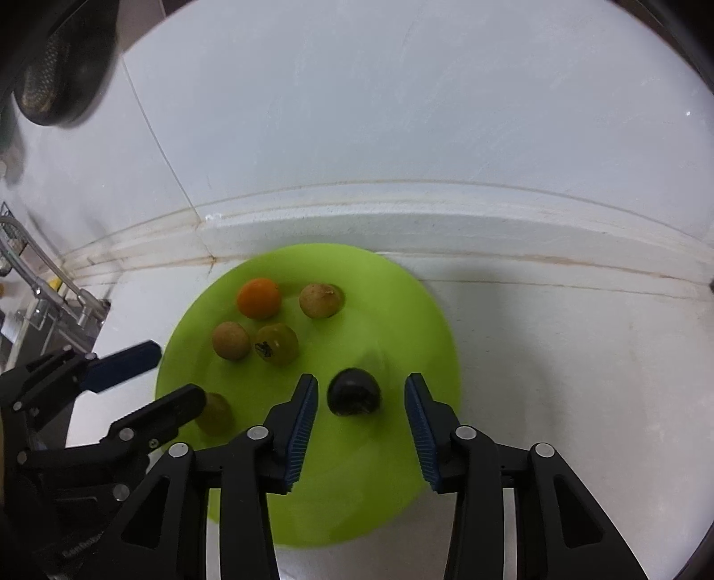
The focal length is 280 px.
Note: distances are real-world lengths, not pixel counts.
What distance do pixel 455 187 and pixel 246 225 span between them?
0.18 meters

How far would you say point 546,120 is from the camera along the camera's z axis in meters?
0.12

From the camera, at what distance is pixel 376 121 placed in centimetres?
15.1

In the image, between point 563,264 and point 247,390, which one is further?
point 563,264

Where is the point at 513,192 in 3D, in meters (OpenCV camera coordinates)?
(0.119, -0.089, 0.177)

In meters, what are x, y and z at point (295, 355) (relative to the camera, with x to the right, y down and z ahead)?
(-0.044, 0.032, 0.177)

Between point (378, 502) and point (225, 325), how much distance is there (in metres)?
0.15

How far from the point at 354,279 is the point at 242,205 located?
0.13 meters

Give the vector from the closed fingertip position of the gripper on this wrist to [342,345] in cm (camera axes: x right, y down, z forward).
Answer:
(-1.3, -1.1, 5.6)

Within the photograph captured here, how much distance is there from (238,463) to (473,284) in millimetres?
199

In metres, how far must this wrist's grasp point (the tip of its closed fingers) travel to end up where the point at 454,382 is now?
0.06

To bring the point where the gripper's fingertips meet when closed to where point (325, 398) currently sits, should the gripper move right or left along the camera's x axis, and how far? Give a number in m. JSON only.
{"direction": "left", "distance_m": 0.023}

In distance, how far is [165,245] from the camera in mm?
254

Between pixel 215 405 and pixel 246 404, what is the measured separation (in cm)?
2.5

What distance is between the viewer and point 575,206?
6.60 inches

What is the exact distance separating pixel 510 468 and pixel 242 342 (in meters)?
0.17

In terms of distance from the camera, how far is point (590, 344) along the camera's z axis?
0.16 meters

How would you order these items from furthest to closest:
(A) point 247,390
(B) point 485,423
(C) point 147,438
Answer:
(A) point 247,390 → (B) point 485,423 → (C) point 147,438

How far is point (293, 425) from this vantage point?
0.08 metres

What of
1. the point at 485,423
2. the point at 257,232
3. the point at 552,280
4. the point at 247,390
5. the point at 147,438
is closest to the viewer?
the point at 147,438

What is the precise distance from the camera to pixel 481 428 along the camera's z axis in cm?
14.5

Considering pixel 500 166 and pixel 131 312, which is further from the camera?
pixel 131 312

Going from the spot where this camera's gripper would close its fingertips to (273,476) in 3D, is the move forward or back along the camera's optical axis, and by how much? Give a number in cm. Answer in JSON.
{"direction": "back", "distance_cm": 6.7}

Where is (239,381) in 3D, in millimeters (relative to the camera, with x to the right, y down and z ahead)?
(-87, 53, 179)

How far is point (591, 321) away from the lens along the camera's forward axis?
0.554 ft

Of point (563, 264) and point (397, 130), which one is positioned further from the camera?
point (563, 264)

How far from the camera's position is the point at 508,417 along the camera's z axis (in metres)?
0.15
